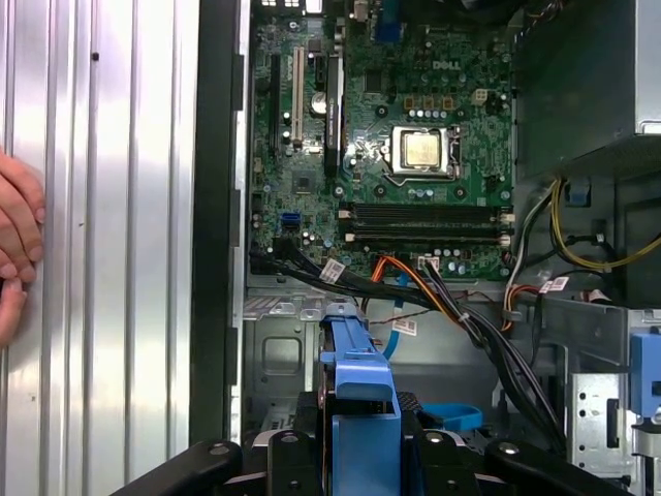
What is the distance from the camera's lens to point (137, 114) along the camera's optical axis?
1.308 ft

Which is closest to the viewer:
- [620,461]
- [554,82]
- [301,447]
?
[301,447]

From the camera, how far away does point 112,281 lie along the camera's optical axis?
393mm

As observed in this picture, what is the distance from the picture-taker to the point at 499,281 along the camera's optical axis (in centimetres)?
39.1

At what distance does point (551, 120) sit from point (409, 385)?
0.269 meters

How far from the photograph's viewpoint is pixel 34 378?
15.31 inches

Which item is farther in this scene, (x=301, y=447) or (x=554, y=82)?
(x=554, y=82)

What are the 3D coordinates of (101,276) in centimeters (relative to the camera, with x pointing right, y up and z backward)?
(-22.0, -2.2, -39.3)

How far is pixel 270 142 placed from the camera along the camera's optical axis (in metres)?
0.378

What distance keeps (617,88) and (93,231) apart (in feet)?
1.454

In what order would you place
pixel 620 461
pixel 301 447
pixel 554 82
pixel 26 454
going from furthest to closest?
pixel 26 454 > pixel 554 82 > pixel 620 461 > pixel 301 447

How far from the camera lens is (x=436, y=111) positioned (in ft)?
1.246

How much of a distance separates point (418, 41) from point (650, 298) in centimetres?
30.9

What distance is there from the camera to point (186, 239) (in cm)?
39.6

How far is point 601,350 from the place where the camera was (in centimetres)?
26.0

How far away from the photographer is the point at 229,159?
8.80 inches

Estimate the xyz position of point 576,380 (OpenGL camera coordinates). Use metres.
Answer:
(0.145, -0.074, -0.236)

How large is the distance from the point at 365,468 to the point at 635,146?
27.7 cm

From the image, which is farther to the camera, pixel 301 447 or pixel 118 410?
pixel 118 410

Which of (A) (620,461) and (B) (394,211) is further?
(B) (394,211)

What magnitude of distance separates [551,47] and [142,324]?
0.442m

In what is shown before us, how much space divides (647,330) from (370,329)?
0.182 metres

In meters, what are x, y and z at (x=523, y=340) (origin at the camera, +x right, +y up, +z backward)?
(0.161, -0.072, -0.338)
